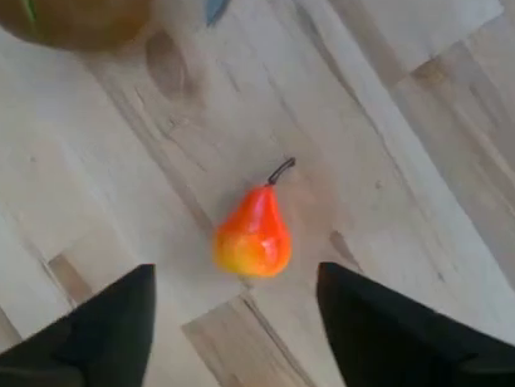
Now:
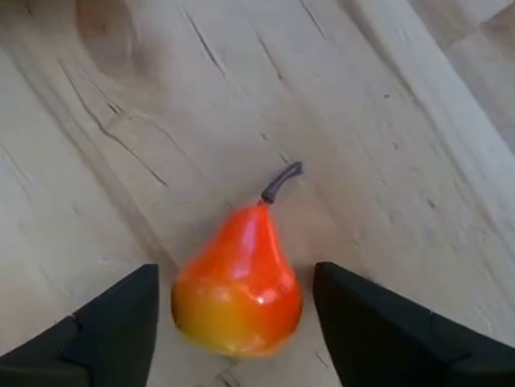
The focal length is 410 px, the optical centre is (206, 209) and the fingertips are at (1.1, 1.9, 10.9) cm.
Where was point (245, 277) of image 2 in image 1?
[256, 231]
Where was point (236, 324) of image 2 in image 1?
[250, 260]
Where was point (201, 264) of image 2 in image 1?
[228, 223]
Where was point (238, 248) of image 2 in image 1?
[251, 213]
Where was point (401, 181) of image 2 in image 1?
[358, 171]
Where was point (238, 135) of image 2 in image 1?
[252, 138]
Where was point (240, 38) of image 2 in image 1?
[256, 76]
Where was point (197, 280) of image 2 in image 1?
[225, 233]
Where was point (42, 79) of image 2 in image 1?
[123, 101]
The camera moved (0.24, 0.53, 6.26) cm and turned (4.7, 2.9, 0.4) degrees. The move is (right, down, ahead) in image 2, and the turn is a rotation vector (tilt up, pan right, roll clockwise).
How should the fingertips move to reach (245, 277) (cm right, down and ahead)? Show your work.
Same point in image 1: (256, 231)
Lens distortion: small, but there's too little parallax to triangulate reliably
Depth ≈ 9.4 cm
Right of the camera = (x − centre x) × depth / focal length = (245 − 206) × 9.4 / 410 = 0.9 cm
Down from the camera = (y − centre y) × depth / focal length = (277 − 209) × 9.4 / 410 = 1.6 cm
From the fingertips = (right, down, depth) − fingertips = (0.9, 1.6, 9.4) − (1.1, 1.9, 10.9) = (-0.2, -0.3, -1.5) cm
Between the fingers? yes
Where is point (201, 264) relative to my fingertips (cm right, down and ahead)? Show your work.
Same point in image 1: (228, 223)
Lens distortion: small
Corrected for the turn = (228, 223) rotated by (-4.7, -2.9, -0.4) degrees = (208, 257)
Disparity in x = 208 − 201 = 7 px, too small to triangulate
Depth ≈ 10.0 cm
Right of the camera = (x − centre x) × depth / focal length = (201 − 206) × 10.0 / 410 = -0.1 cm
Down from the camera = (y − centre y) × depth / focal length = (264 − 209) × 10.0 / 410 = 1.3 cm
From the fingertips = (right, down, depth) − fingertips = (-0.1, 1.3, 10.0) − (1.1, 1.9, 10.9) = (-1.2, -0.6, -0.9) cm
Between the fingers? yes
